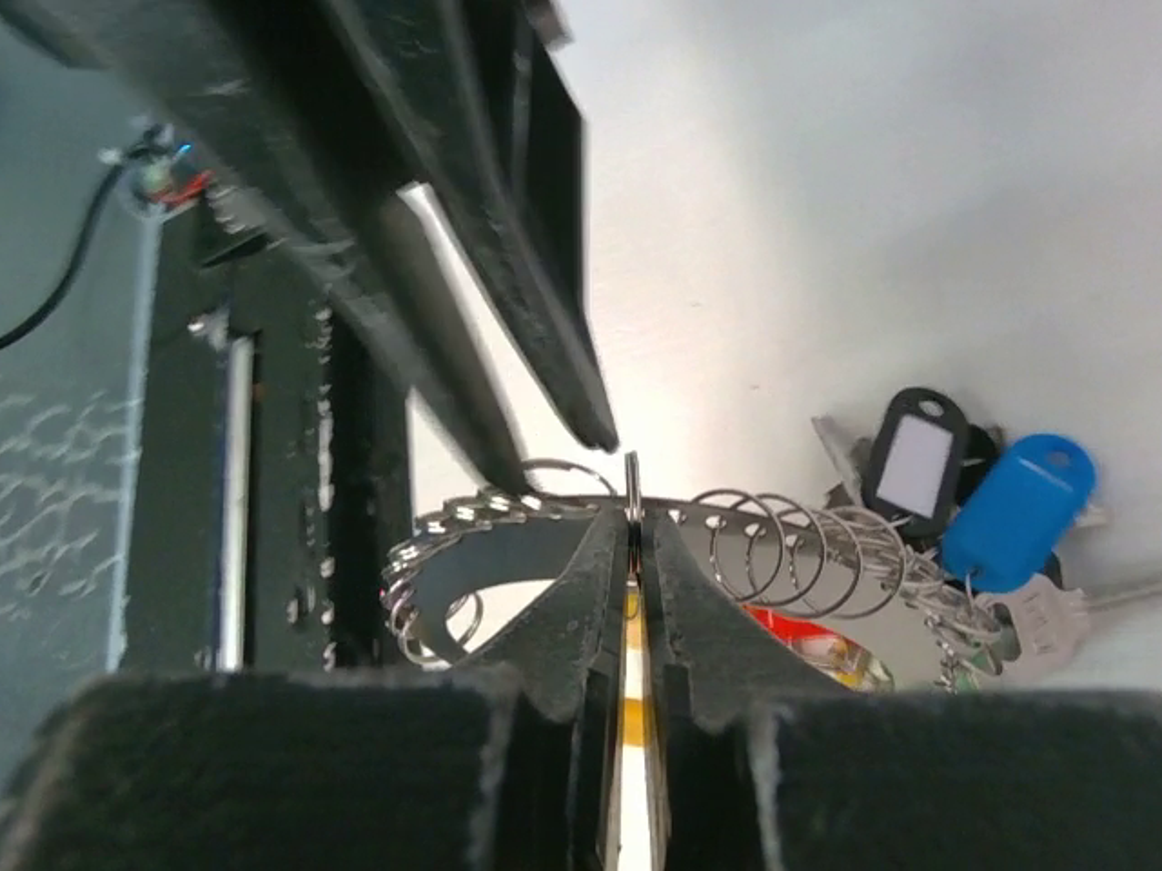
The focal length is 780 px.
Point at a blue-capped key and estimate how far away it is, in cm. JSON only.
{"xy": [1019, 512], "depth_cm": 18.2}
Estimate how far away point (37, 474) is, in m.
0.399
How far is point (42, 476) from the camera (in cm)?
39.6
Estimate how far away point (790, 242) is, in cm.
25.0
